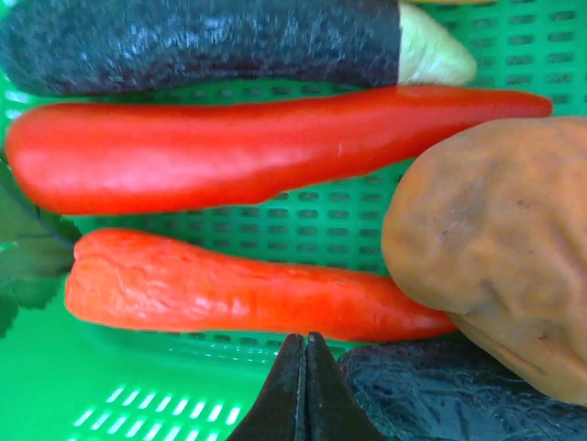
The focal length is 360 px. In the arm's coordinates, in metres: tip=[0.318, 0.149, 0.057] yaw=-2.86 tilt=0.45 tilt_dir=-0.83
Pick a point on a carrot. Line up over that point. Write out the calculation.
Carrot: at (139, 280)
Spot straight below the gripper: (320, 320)
Offset right in the picture ≈ -0.058 m
Offset up in the picture ≈ 0.014 m
Picture right, in the arm's axes = (cos(yaw), sin(yaw)) = (cos(-2.86), sin(-2.86)) = (-0.961, -0.278)
Picture up, in the arm's axes = (-sin(yaw), cos(yaw)) = (0.278, -0.961)
Move = offset right × picture right + offset up × picture up = -0.058 × (-0.961, -0.278) + 0.014 × (0.278, -0.961) = (0.060, 0.003) m
Goal = tip + move = (0.318, 0.149) + (0.060, 0.003) = (0.378, 0.152) m
Distance to move = √(0.060² + 0.003²) = 0.060 m
Already lined up (within 0.02 m)? 0.060 ≥ 0.02, so no
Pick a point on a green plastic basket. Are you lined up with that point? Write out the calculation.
Green plastic basket: at (526, 50)
Spot straight below the gripper: (320, 320)
Offset right in the picture ≈ 0.068 m
Offset up in the picture ≈ 0.091 m
Picture right, in the arm's axes = (cos(yaw), sin(yaw)) = (cos(-2.86), sin(-2.86)) = (-0.961, -0.278)
Picture up, in the arm's axes = (-sin(yaw), cos(yaw)) = (0.278, -0.961)
Move = offset right × picture right + offset up × picture up = 0.068 × (-0.961, -0.278) + 0.091 × (0.278, -0.961) = (-0.040, -0.106) m
Goal = tip + move = (0.318, 0.149) + (-0.040, -0.106) = (0.278, 0.043) m
Distance to move = √((-0.040)² + (-0.106)²) = 0.113 m
Lined up (within 0.02 m)? 0.113 ≥ 0.02, so no
